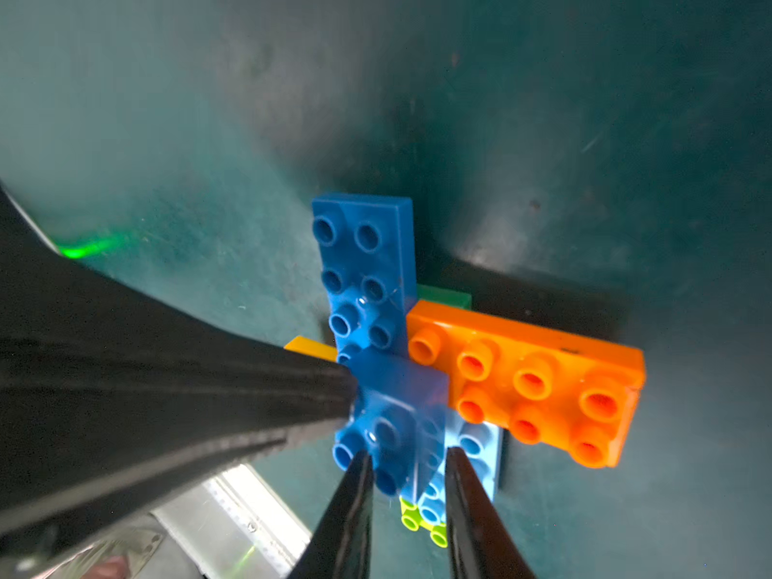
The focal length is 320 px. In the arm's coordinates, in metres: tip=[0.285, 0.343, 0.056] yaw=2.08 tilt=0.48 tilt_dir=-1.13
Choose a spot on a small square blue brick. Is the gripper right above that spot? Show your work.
Small square blue brick: at (397, 406)
Spot straight below the gripper: (398, 470)
Gap right in the picture ≈ -0.001 m
Gap up in the picture ≈ 0.020 m
Picture right, in the arm's axes = (cos(yaw), sin(yaw)) = (cos(2.08), sin(2.08)) = (-0.487, 0.873)
Picture up, in the arm's axes = (-sin(yaw), cos(yaw)) = (-0.873, -0.487)
Move = gap right × picture right + gap up × picture up = -0.001 × (-0.487, 0.873) + 0.020 × (-0.873, -0.487) = (-0.017, -0.011) m
Target = tip + move = (0.285, 0.343) + (-0.017, -0.011) = (0.268, 0.332) m
Length of the move = √((-0.017)² + (-0.011)²) = 0.02025 m
Lined up (within 0.02 m)? 0.02025 ≥ 0.02, so no
